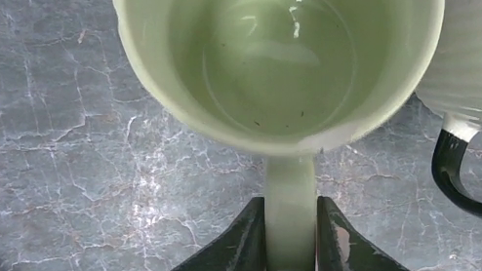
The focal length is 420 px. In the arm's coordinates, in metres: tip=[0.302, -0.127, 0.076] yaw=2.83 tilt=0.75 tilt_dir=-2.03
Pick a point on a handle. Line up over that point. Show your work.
Handle: at (291, 171)
Where the gripper would land: (290, 208)
Gap right in the picture ≈ -0.003 m
Gap up in the picture ≈ 0.018 m
Picture right, in the arm's axes = (cos(yaw), sin(yaw)) = (cos(2.83), sin(2.83)) = (-0.952, 0.307)
Picture up, in the arm's axes = (-sin(yaw), cos(yaw)) = (-0.307, -0.952)
Move = gap right × picture right + gap up × picture up = -0.003 × (-0.952, 0.307) + 0.018 × (-0.307, -0.952) = (-0.003, -0.018) m
Target = tip + move = (0.302, -0.127) + (-0.003, -0.018) = (0.299, -0.145) m
Distance to move = √((-0.003)² + (-0.018)²) = 0.018 m
Lined up already (within 0.02 m)? 0.018 < 0.02, so yes
